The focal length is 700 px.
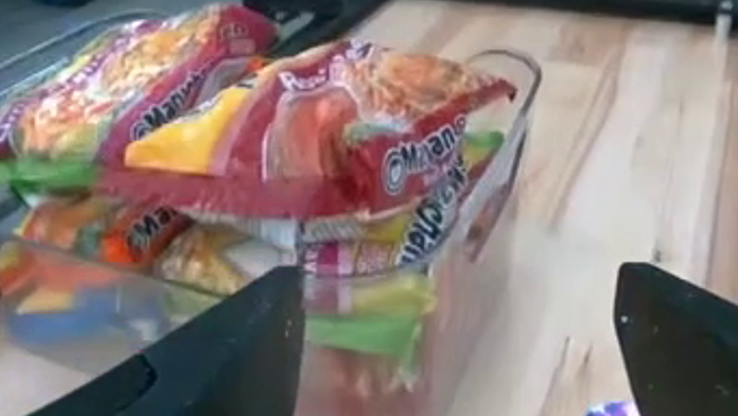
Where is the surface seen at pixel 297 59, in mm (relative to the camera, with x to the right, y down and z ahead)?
(-27, -57, 269)

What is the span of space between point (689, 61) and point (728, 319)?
1.658 feet

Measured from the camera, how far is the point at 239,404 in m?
0.077

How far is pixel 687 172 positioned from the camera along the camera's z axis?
409mm

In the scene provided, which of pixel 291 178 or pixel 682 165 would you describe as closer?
pixel 291 178

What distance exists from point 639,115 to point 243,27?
275 millimetres

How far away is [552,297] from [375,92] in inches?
5.78

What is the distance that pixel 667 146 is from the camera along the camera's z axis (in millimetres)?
433

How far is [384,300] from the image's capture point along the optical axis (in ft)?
0.791

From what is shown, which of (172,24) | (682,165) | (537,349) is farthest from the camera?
(682,165)

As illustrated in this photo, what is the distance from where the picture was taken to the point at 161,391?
68 mm

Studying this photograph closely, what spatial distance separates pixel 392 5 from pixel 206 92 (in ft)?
1.313

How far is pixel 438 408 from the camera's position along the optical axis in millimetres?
274

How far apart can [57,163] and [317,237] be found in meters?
0.114

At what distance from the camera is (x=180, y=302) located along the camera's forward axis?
0.864 feet

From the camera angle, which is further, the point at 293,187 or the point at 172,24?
the point at 172,24

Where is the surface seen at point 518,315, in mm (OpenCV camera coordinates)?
(70, 50, 329)

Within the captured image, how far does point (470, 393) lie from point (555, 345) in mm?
46

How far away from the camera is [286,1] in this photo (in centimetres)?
62.7

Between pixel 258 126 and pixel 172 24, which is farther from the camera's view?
pixel 172 24

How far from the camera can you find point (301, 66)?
26.4 cm

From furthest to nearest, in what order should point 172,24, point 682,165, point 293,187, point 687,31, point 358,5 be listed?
1. point 358,5
2. point 687,31
3. point 682,165
4. point 172,24
5. point 293,187

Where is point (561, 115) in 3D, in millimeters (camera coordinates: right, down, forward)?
(133, -64, 476)
